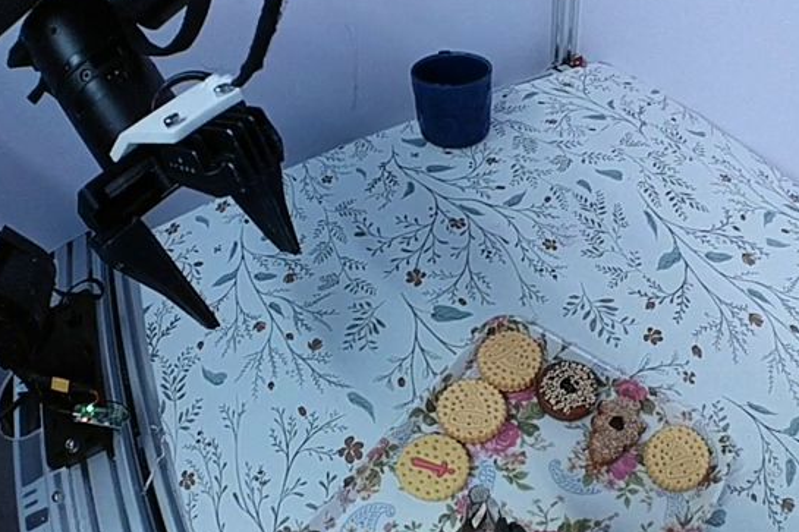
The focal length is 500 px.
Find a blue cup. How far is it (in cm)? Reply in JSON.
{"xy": [439, 88], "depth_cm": 49.3}
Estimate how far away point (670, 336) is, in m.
0.367
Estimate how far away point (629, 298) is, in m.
0.397
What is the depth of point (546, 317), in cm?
39.5
